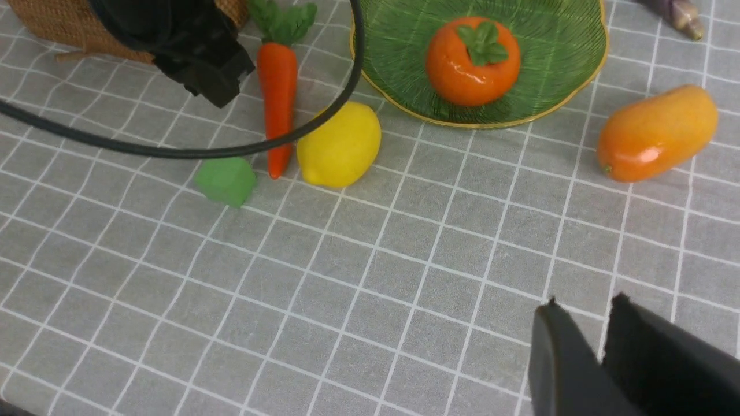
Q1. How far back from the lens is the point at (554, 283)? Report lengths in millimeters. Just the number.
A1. 433

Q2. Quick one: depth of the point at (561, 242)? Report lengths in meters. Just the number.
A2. 0.449

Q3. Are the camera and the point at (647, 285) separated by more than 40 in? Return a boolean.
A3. False

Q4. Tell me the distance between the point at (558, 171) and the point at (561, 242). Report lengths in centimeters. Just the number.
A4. 7.1

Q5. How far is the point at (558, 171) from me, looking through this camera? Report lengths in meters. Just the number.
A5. 0.481

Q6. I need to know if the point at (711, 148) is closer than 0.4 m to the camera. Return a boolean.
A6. False

